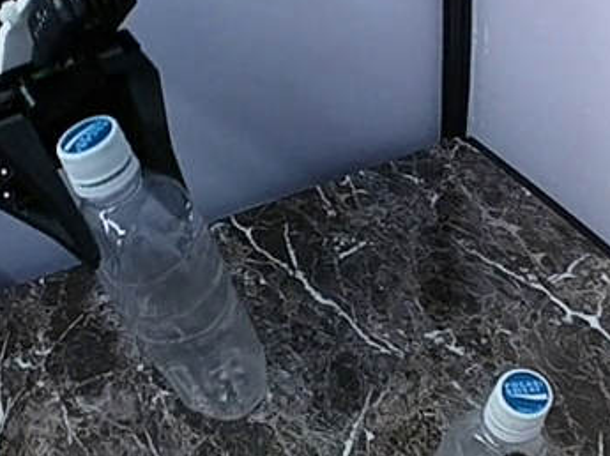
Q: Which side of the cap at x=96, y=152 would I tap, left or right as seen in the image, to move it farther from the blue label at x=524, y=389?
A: Right
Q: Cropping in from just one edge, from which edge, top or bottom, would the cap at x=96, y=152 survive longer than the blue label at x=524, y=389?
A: Bottom
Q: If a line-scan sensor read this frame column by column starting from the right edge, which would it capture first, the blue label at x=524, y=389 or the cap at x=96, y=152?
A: The blue label
